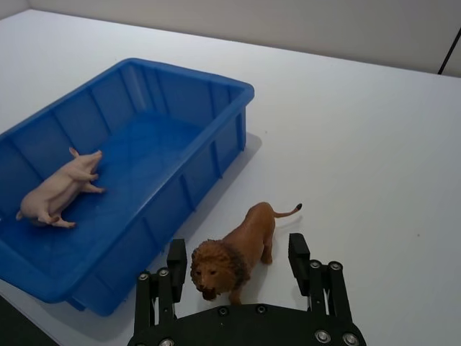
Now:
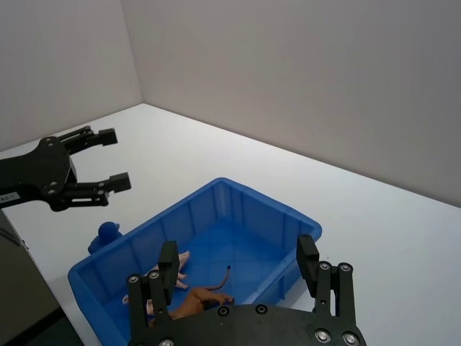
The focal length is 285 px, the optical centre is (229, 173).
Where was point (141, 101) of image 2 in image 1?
[27, 8]
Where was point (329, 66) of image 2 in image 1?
out of view
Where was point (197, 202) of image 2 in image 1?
[101, 91]
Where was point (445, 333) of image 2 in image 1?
[385, 174]
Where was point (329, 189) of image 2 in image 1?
[262, 68]
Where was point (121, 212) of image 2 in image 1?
hidden
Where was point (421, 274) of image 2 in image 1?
[361, 129]
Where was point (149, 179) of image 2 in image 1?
[47, 90]
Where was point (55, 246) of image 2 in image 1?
out of view
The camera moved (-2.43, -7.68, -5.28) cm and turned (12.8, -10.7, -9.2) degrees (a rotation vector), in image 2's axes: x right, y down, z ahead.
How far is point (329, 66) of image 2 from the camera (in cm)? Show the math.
In image 1: out of view, so can't triangulate
Estimated depth ~ 49.5 cm
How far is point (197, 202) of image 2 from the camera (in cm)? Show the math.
In image 1: (101, 91)
Lens distortion: small
With the camera's turn undone = (101, 91) rotated by (-12.8, 10.7, 9.2) degrees = (173, 146)
Parallax in y = 146 - 202 = -56 px
Pixels from centre = 146 - 173 = -27 px
Depth = (focal length * move down - pixels from centre * move ahead) / parallax = (285 * (-7.68) - (-27) * (-5.28)) / (-56) = (-2188.8 - 142.56) / (-56) = -2331.36 / (-56) = 41.6 cm
